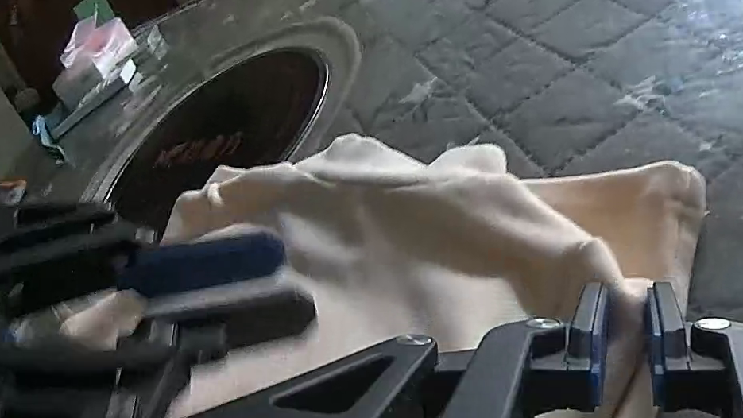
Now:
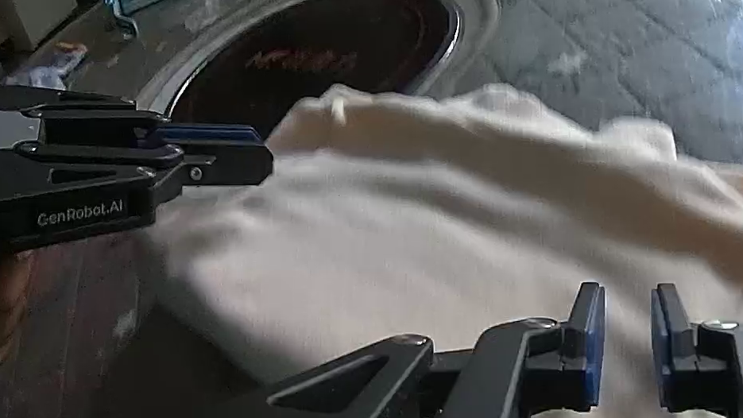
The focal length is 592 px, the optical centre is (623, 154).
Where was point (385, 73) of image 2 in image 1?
[265, 145]
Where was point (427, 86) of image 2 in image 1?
[297, 149]
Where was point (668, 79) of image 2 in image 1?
[513, 84]
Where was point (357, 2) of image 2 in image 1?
[243, 79]
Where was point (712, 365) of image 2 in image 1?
on the gripper
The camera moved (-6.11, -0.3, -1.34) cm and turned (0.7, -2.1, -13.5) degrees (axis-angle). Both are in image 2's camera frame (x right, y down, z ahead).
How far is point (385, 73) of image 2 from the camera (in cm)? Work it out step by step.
Same point in image 1: (265, 145)
Lens distortion: too large to triangulate
Depth by eye ~ 35.5 cm
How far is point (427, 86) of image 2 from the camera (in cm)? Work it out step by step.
Same point in image 1: (297, 149)
Lens distortion: too large to triangulate
Depth by eye ~ 33.4 cm
